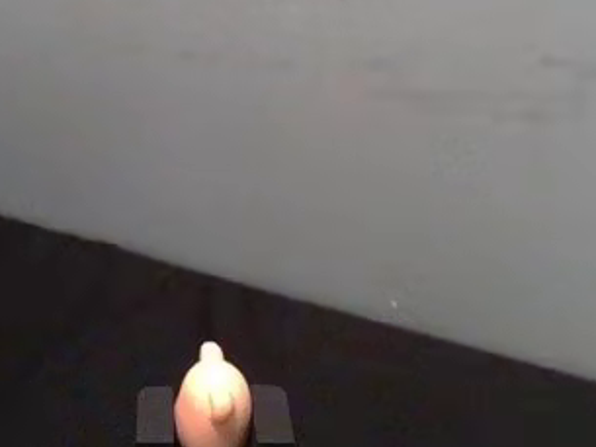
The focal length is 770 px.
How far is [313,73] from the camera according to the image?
462 millimetres

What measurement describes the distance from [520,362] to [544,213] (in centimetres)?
9.6

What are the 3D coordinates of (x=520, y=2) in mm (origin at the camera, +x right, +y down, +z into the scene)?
(106, -107, 384)

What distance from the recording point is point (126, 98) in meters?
0.552

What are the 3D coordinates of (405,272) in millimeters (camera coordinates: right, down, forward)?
(65, 30, 501)

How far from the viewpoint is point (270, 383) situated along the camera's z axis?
1.562 feet

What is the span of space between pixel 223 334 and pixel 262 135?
0.442ft

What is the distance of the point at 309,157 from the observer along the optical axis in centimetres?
49.4

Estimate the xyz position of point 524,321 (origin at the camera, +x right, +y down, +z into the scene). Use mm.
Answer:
(128, 55, 474)

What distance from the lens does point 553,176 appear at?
0.421 m

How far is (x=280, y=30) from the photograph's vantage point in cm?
45.7

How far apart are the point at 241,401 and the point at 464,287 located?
1.148 ft

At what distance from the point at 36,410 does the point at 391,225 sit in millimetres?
248

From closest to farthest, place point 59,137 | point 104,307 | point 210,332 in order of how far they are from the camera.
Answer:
point 210,332
point 104,307
point 59,137

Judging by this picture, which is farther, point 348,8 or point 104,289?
point 104,289

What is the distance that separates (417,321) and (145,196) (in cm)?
22.4

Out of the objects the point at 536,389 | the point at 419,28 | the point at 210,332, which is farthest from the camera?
the point at 210,332

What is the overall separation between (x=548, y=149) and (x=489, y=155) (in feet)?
0.100

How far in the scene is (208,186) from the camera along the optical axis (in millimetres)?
552

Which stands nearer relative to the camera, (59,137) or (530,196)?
(530,196)

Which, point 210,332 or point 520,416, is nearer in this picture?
point 520,416

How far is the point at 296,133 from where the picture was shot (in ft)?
1.610

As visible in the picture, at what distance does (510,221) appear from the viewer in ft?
1.464
